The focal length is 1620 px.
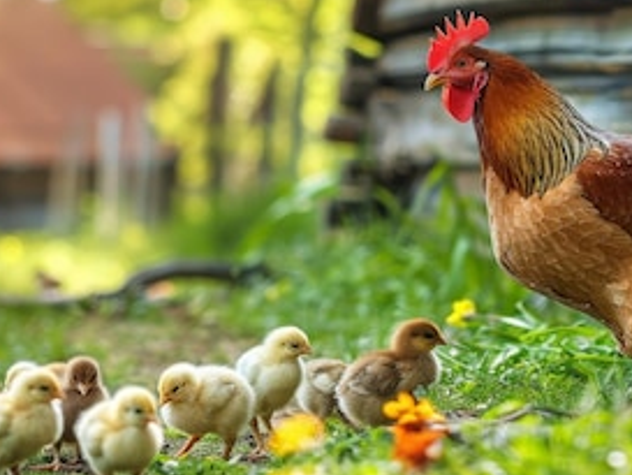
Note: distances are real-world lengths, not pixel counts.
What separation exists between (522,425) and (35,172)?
675 inches

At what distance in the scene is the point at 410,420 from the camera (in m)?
3.81

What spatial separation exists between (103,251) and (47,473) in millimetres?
12255

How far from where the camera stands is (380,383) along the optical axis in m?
4.87

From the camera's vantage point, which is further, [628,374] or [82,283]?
[82,283]

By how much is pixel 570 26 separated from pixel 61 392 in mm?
4324

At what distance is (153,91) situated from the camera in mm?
29921

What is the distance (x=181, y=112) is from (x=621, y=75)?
20.8 metres

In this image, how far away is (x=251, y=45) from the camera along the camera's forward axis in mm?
25752

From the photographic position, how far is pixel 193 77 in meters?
28.2

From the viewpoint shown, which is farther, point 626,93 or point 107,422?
point 626,93

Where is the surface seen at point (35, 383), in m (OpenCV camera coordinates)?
(-0.76, 0.40, 4.43)

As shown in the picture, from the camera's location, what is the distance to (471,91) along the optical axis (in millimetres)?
5052

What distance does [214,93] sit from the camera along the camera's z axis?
23411mm

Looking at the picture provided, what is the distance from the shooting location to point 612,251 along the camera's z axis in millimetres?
4712

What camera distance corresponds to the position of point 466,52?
198 inches

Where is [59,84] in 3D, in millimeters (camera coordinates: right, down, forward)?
(-3294, -1961, 20821)

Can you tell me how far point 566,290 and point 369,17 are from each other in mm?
5693

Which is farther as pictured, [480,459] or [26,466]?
[26,466]

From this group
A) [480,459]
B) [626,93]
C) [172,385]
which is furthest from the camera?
[626,93]

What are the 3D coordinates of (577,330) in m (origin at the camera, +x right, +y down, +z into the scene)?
(0.93, 0.33, 5.72)

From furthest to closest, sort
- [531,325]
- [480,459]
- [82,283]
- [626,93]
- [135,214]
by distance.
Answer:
[135,214] > [82,283] > [626,93] > [531,325] > [480,459]

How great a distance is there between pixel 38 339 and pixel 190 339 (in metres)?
0.78
